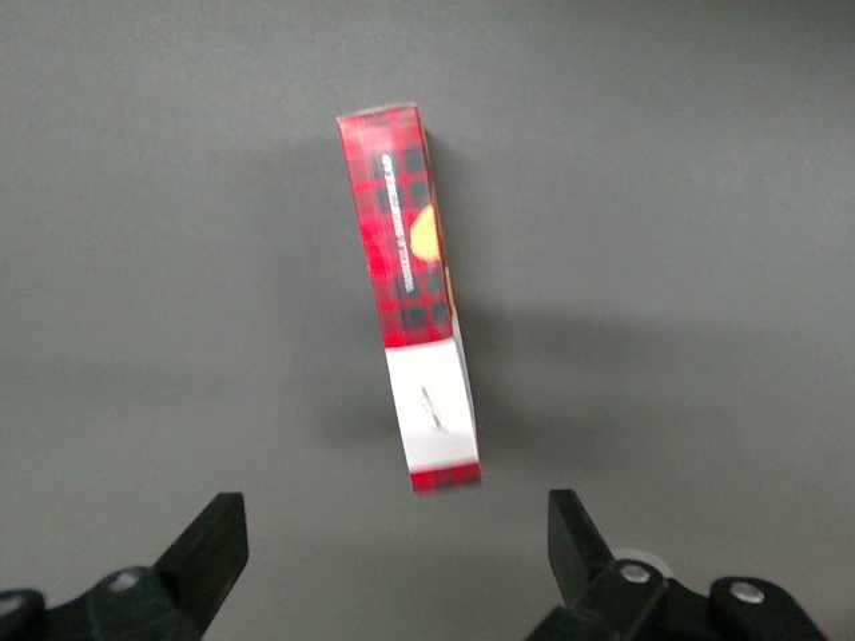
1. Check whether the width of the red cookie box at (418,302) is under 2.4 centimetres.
no
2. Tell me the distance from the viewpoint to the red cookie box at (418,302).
28.1 centimetres
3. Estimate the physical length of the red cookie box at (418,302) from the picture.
21.3 centimetres
